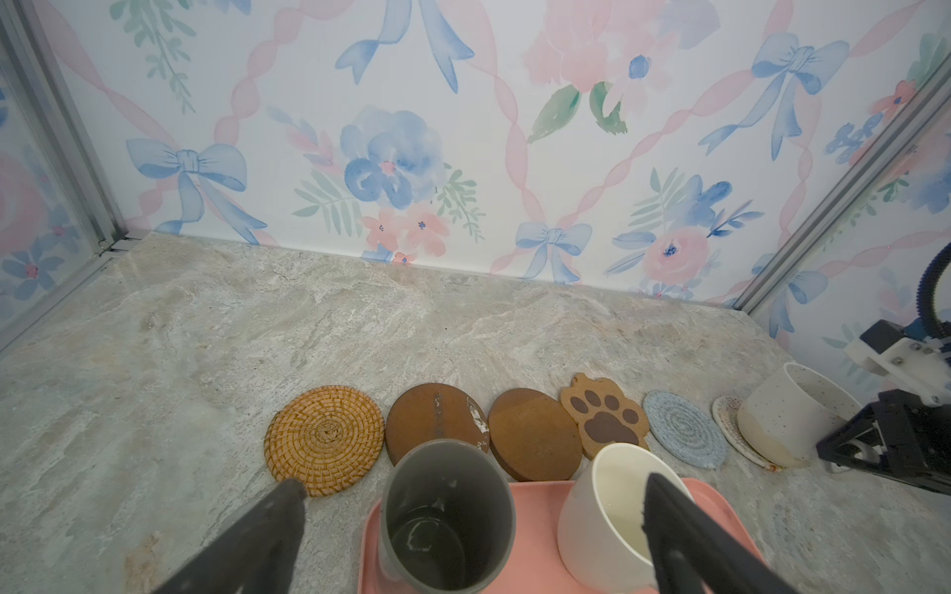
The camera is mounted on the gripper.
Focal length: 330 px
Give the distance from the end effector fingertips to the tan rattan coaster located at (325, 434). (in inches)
About 10.9 in.
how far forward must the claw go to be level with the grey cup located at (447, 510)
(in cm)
Roughly 11.5 cm ahead of the tips.
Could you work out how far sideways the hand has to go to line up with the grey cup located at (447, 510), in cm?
Close to 1.5 cm left.
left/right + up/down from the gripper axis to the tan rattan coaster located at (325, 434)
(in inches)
Go 5.4 in left and 6.4 in down.
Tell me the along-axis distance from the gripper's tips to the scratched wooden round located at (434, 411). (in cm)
Roughly 21.6 cm ahead of the tips.
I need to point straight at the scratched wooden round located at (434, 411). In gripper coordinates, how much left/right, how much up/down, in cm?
Move 3.4 cm left and 17.3 cm down.
